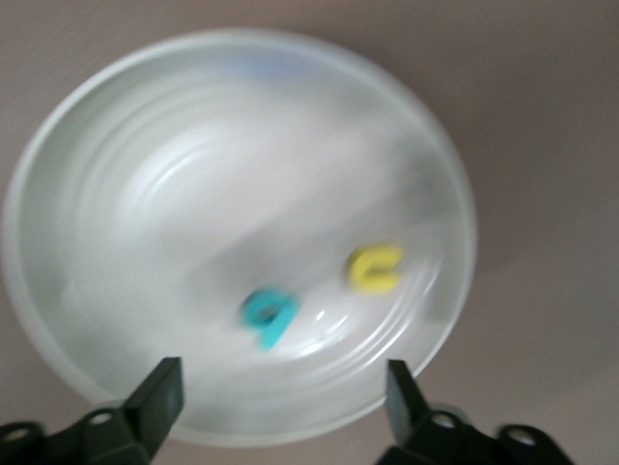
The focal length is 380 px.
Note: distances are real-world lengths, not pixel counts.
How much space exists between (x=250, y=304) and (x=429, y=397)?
0.134 metres

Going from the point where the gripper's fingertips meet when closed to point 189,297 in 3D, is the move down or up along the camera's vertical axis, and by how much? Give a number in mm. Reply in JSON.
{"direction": "up", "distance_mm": 28}

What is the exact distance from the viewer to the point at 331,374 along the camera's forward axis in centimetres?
21.0

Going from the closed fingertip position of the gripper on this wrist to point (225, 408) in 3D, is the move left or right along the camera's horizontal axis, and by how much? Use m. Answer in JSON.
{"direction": "left", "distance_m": 0.037}

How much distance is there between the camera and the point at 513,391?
238mm

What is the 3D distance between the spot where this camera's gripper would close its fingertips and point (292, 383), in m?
0.053

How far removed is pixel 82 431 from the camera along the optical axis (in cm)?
10.3

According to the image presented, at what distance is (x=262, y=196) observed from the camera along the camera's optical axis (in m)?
0.168

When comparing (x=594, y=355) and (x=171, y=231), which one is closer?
(x=171, y=231)

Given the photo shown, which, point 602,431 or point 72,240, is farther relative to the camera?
point 602,431

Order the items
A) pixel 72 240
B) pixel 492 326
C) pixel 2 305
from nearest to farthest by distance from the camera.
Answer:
pixel 72 240, pixel 2 305, pixel 492 326

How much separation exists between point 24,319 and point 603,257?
0.307 m

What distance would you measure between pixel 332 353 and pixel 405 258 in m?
0.069

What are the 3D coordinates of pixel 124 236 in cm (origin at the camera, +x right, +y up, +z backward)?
(-8.5, -0.1, -16.9)

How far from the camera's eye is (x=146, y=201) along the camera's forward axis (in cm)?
16.4

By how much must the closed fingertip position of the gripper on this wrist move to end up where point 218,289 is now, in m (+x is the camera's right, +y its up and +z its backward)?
(-0.035, 0.033, -0.021)

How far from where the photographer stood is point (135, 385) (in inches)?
7.53

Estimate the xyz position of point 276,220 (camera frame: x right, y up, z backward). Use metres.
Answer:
(-0.017, 0.006, -0.173)

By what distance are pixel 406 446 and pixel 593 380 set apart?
221 mm

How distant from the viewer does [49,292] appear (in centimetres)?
16.5

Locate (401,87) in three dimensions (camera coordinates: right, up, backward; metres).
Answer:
(0.039, 0.063, -0.160)

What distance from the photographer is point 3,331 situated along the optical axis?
0.619ft

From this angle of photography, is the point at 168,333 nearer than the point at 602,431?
Yes

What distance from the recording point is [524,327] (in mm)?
218

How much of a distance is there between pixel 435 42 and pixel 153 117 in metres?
0.119

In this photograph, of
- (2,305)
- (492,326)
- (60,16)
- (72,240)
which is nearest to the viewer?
(60,16)

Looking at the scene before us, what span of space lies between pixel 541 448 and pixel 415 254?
0.097 metres
